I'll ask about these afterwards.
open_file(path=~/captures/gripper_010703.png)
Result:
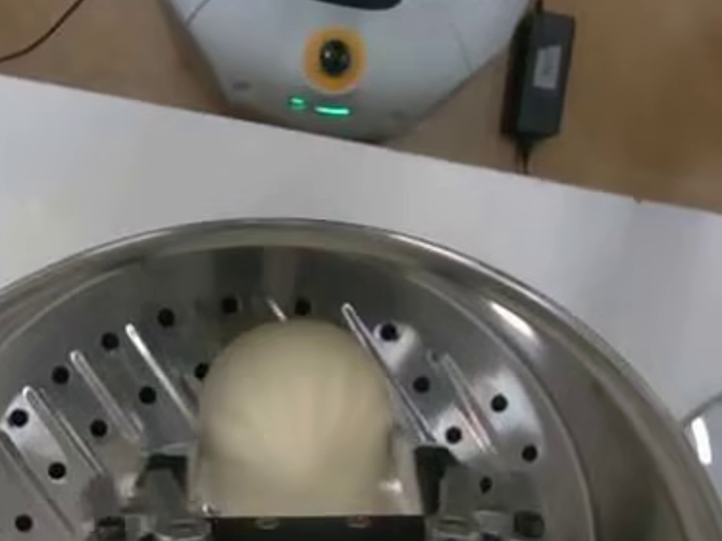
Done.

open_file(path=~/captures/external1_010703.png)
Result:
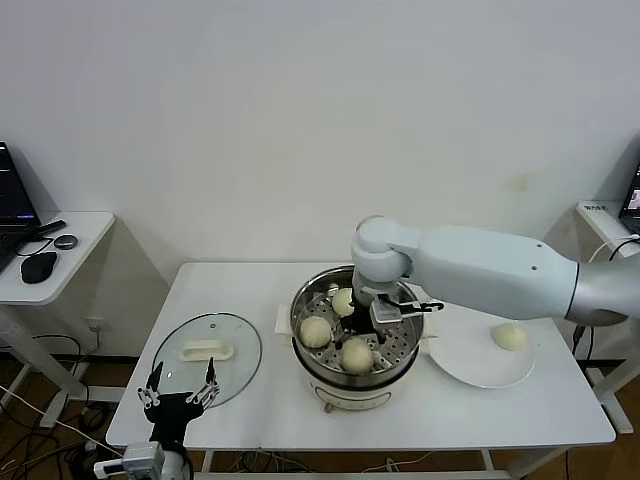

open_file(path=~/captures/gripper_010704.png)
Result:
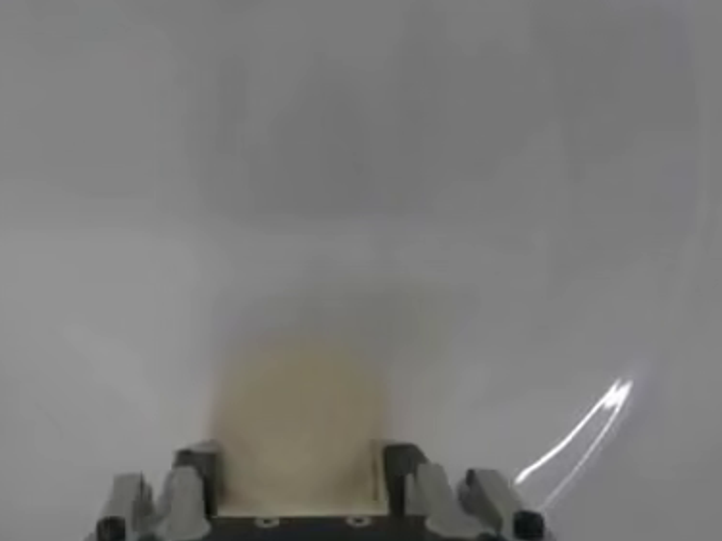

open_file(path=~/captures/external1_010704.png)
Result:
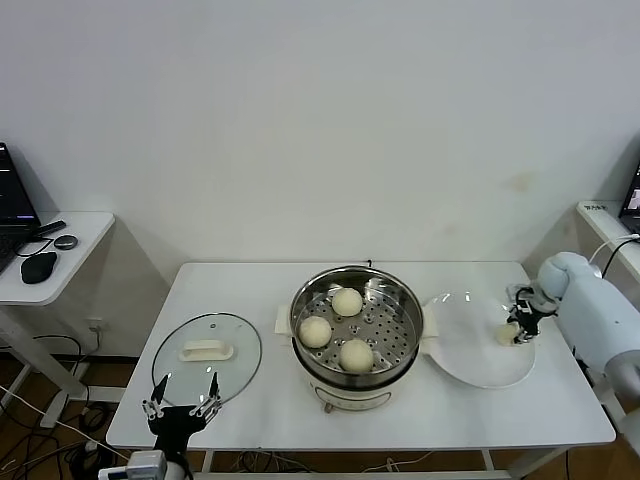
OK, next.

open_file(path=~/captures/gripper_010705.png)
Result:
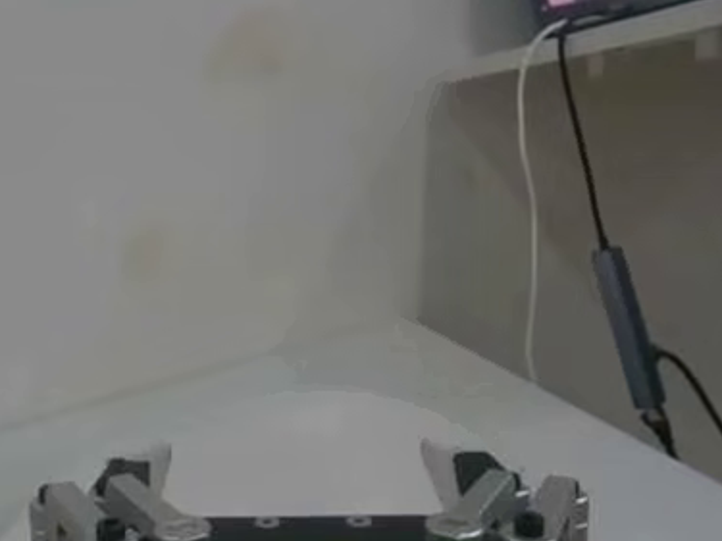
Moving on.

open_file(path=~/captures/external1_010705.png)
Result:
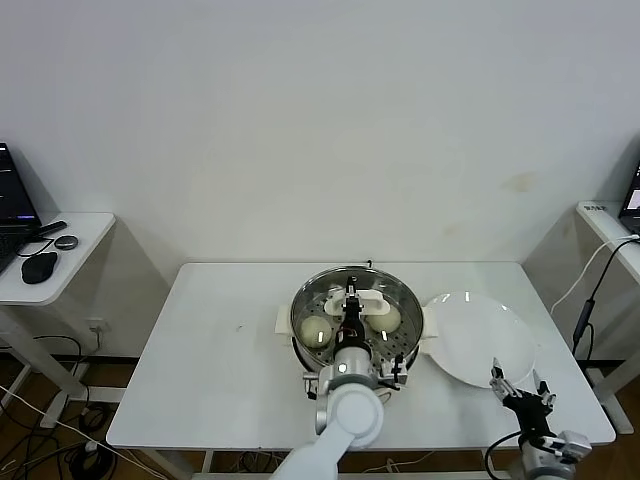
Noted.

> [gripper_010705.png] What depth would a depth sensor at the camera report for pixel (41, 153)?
59.0 cm.
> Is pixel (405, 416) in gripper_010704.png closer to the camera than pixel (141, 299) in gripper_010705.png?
Yes.
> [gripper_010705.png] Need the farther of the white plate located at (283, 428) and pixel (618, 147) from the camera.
Pixel (618, 147).
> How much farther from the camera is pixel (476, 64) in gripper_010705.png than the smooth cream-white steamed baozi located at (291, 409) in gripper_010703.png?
45.6 cm.
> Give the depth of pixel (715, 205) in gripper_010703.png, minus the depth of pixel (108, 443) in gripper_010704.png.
110.5 cm.
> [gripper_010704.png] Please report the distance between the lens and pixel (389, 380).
24.0 cm.
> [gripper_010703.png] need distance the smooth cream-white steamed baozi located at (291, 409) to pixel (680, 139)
127.6 cm.
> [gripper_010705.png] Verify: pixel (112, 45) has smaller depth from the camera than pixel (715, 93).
Yes.
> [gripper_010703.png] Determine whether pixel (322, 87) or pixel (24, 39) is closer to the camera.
Pixel (322, 87).
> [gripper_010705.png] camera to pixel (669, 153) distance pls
87.1 cm.
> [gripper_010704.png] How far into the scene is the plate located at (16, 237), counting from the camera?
19.7 cm.
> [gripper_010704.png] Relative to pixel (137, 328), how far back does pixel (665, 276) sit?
5.1 cm.
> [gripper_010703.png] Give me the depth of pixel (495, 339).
25.2 cm.
